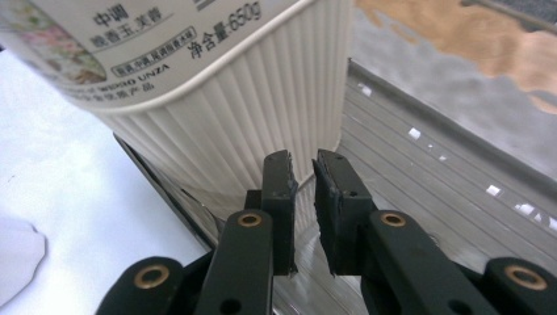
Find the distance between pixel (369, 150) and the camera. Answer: Looking through the camera, pixel (369, 150) is about 180 mm away.
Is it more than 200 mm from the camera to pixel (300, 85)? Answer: no
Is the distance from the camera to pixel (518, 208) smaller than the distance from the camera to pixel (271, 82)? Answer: no
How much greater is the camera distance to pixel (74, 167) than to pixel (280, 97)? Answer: Relative to pixel (280, 97), pixel (74, 167) is further back by 107 mm.
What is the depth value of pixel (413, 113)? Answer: Judging by eye, pixel (413, 113) is 187 mm from the camera.
